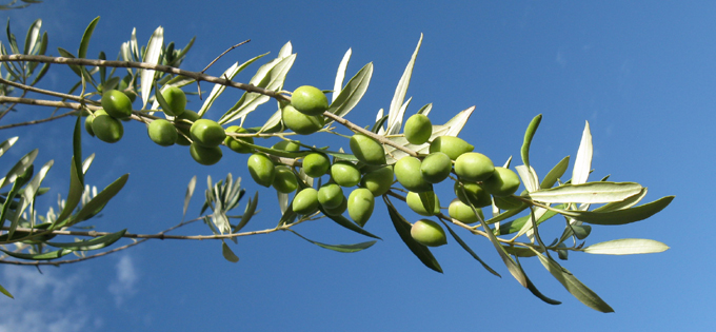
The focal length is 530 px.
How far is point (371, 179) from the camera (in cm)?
29.0
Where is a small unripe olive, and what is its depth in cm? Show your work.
Location: (301, 121)
Edges: (281, 115), (322, 127)
Apparent size = √((322 − 281)² + (127 − 115)²) = 43 px
True size ≈ 2.2 cm
Distance from the camera = focal length × true size ÷ apparent size = 530 × 2.2 ÷ 43 = 27.1 cm
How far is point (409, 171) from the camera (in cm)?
25.7
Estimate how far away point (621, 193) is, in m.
0.241
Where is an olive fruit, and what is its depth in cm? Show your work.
Location: (450, 145)
Edges: (430, 143), (474, 148)
Apparent size = √((474 − 430)² + (148 − 143)²) = 44 px
True size ≈ 2.2 cm
Distance from the camera = focal length × true size ÷ apparent size = 530 × 2.2 ÷ 44 = 26.5 cm
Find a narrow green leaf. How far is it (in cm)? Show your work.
Location: (588, 193)
Edges: (530, 196), (640, 190)
Apparent size = √((640 − 530)² + (196 − 190)²) = 110 px
True size ≈ 5.2 cm
Distance from the camera = focal length × true size ÷ apparent size = 530 × 5.2 ÷ 110 = 25.1 cm
